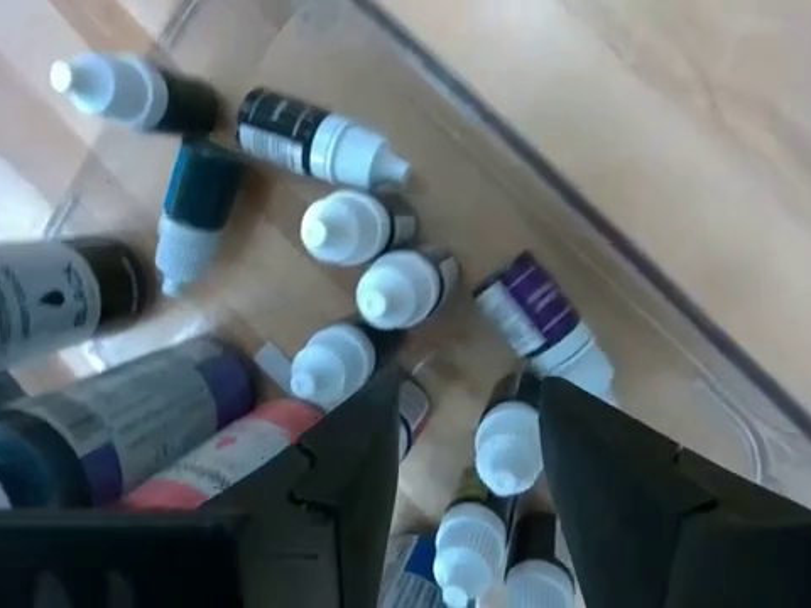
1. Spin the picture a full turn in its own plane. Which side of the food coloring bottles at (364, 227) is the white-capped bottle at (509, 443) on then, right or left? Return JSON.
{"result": "right"}
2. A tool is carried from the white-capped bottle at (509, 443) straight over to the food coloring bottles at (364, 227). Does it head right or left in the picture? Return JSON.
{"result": "left"}
